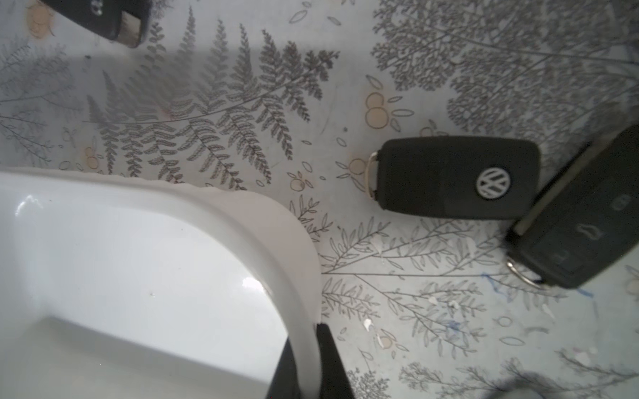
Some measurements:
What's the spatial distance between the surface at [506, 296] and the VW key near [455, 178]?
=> 0.069 m.
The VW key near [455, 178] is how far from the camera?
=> 0.107 m.
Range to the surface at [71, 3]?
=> 0.116 m.
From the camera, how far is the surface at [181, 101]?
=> 0.136 m.
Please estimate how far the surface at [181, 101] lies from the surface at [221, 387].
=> 0.170 m.
